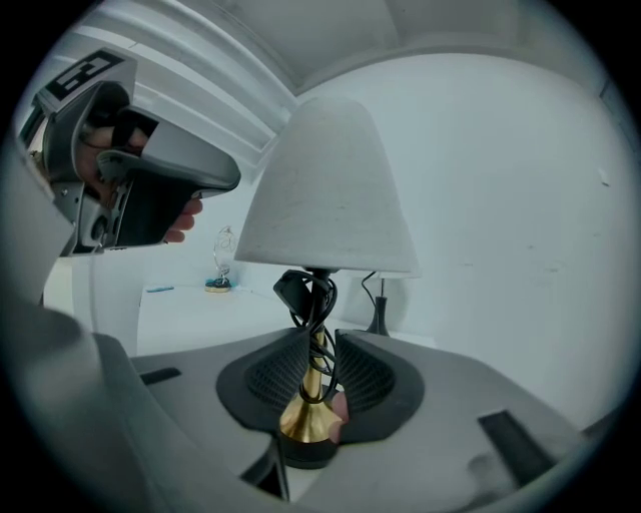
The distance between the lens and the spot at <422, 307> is 45cm.
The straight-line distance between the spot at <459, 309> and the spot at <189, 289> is 129cm.
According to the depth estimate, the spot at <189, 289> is 72cm from the camera.
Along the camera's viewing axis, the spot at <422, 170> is 48cm out.
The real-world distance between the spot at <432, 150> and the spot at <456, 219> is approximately 31cm.
